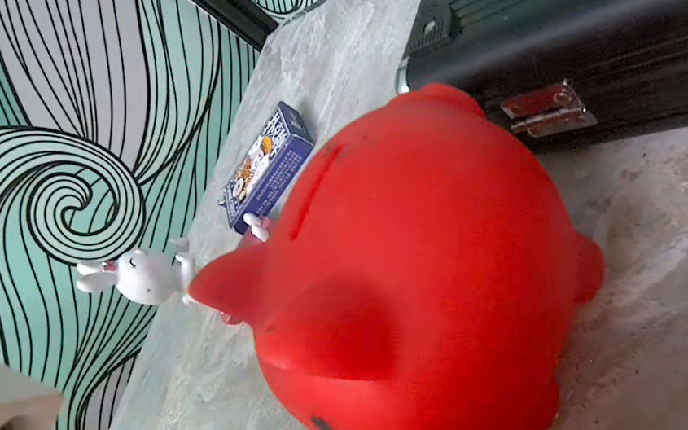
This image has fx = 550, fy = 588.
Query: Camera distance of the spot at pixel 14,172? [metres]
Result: approximately 0.593 m
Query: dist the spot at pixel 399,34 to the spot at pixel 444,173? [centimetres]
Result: approximately 28.2 cm
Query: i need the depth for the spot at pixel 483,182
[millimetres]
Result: approximately 154 mm
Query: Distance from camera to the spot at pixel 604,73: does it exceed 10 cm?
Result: yes
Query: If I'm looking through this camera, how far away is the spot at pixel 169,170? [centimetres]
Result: approximately 67.1 cm
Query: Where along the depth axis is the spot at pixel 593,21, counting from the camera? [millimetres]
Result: approximately 172 mm
